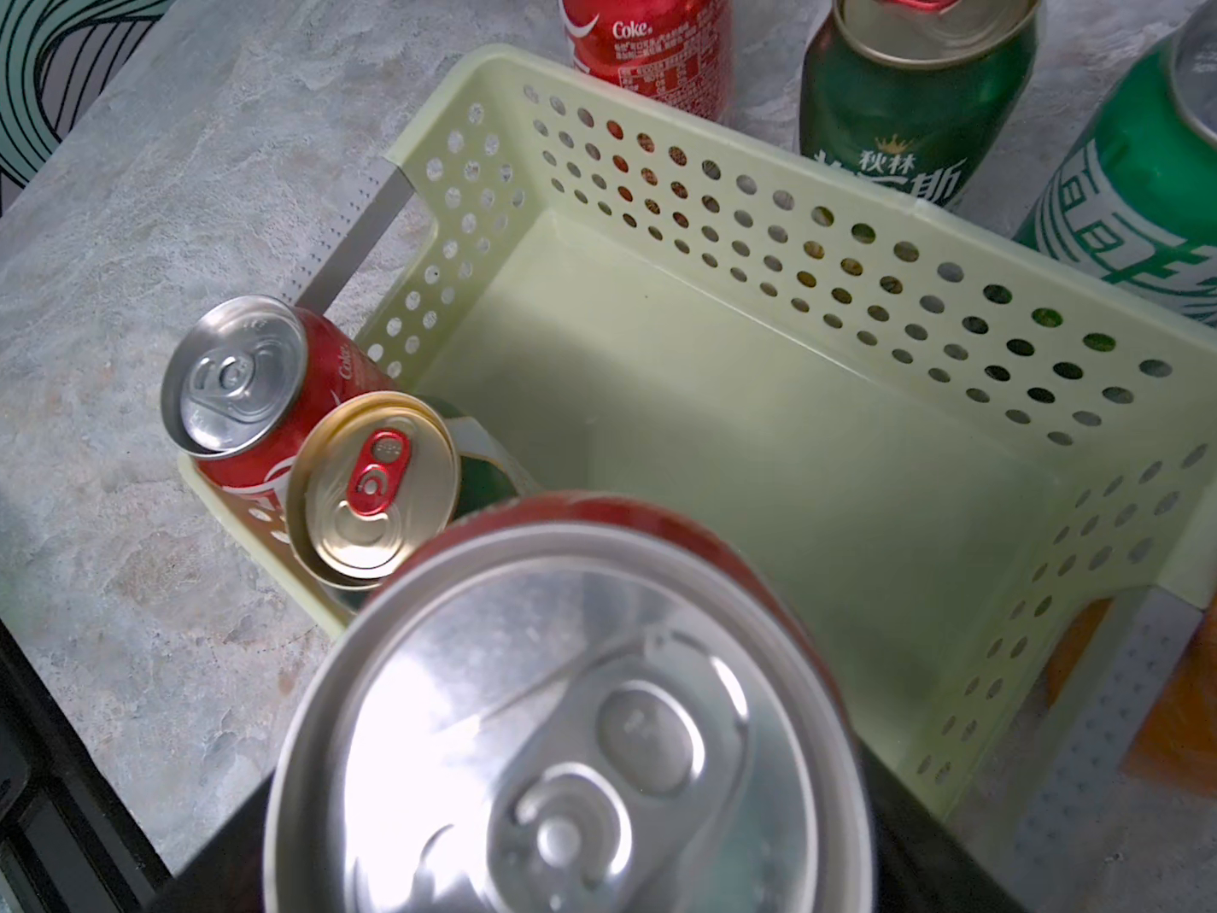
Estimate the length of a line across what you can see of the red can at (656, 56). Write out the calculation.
Real size ~ 6.5 cm
Edge pixels: (573, 56), (731, 56)
Apparent size = 731 - 573 = 158 px
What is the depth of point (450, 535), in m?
0.074
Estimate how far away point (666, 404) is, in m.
0.272
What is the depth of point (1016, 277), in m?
0.172
